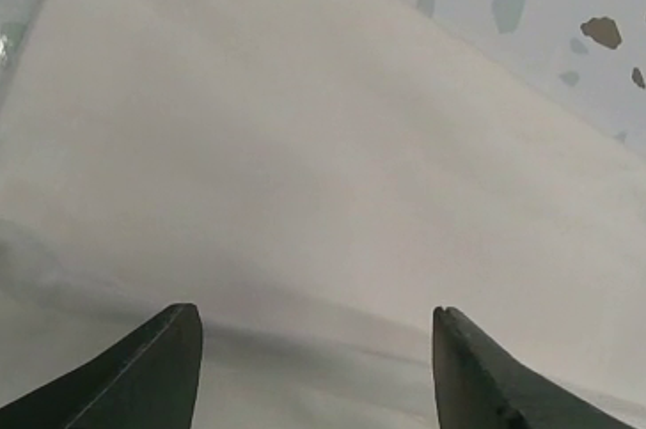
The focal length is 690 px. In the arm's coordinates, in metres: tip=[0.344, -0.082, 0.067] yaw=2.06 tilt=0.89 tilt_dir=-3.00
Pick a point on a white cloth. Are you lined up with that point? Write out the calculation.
White cloth: at (236, 132)
Going straight down, the gripper lands at: (245, 287)
Gap right in the image ≈ -0.003 m
Gap up in the image ≈ 0.045 m
Image right, in the arm's axes = (cos(yaw), sin(yaw)) = (cos(2.06), sin(2.06)) = (-0.470, 0.883)
Image up, in the arm's axes = (-sin(yaw), cos(yaw)) = (-0.883, -0.470)
Move = gap right * image right + gap up * image up = -0.003 * (-0.470, 0.883) + 0.045 * (-0.883, -0.470) = (-0.038, -0.024) m
Target = tip + move = (0.344, -0.082) + (-0.038, -0.024) = (0.306, -0.106) m
Distance to move = sqrt((-0.038)^2 + (-0.024)^2) = 0.045 m
Lined up (within 0.02 m)? 0.045 >= 0.02, so no
